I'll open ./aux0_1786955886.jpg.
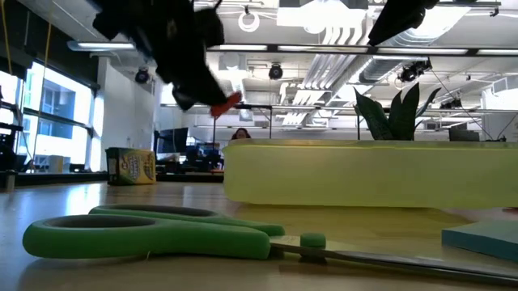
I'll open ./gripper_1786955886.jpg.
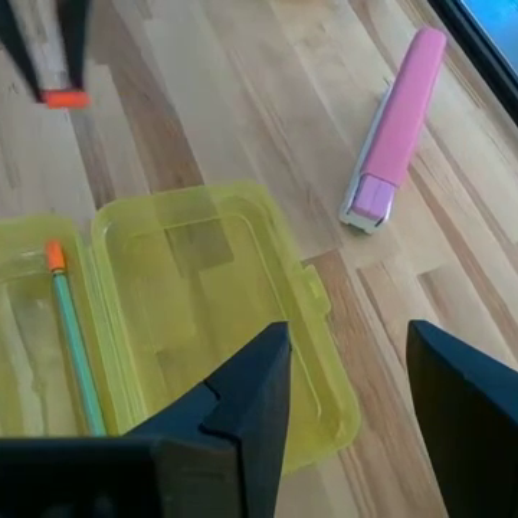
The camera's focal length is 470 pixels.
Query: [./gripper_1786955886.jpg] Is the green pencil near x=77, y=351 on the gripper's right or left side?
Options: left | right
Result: left
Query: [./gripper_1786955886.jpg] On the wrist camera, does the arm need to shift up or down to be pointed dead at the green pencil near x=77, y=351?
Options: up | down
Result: down
